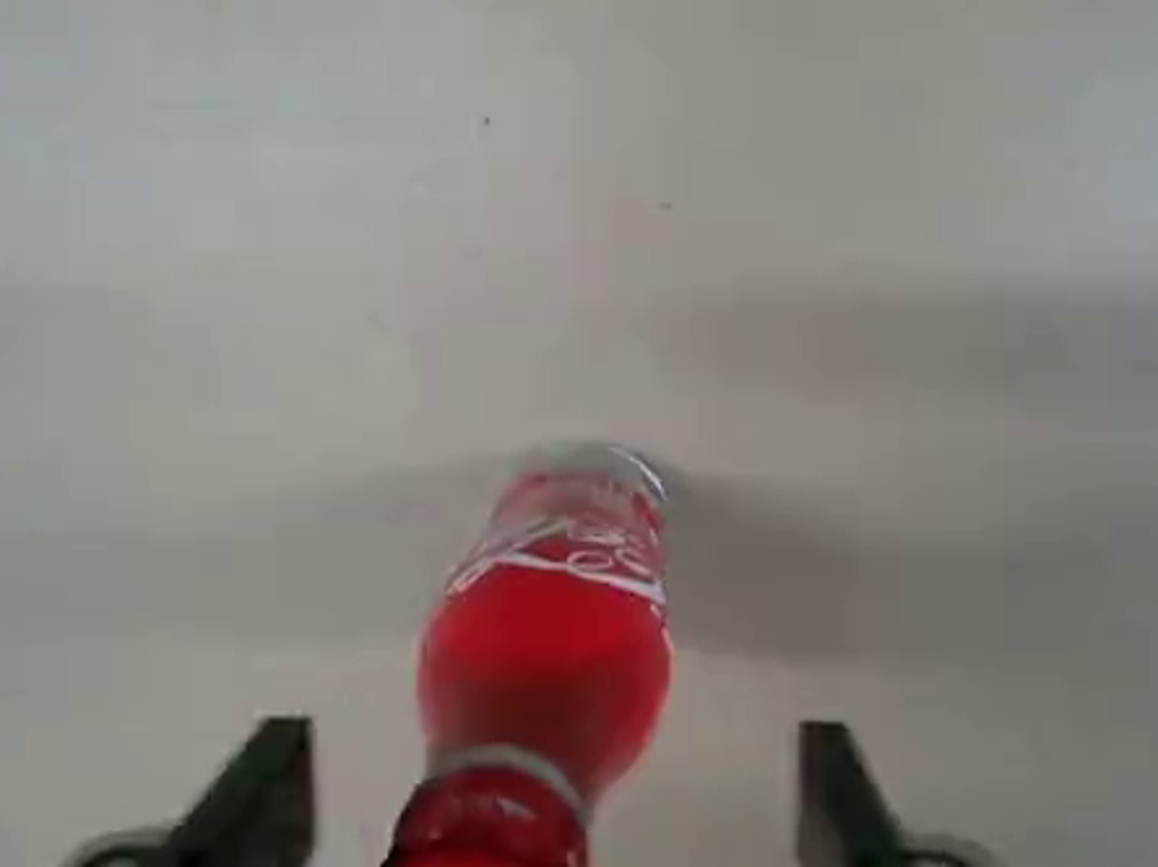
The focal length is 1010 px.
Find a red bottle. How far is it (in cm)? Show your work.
Pixel: (547, 654)
Edge pixels: (419, 685), (636, 757)
Size in the image = √((636 − 419)² + (757 − 685)²) = 229 px
Physical size ≈ 4.2 cm
Distance from the camera = focal length × physical size ÷ size in the image = 1010 × 4.2 ÷ 229 = 18.5 cm
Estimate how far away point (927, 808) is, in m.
0.328
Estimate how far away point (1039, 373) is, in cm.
30.0
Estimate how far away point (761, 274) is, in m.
0.299
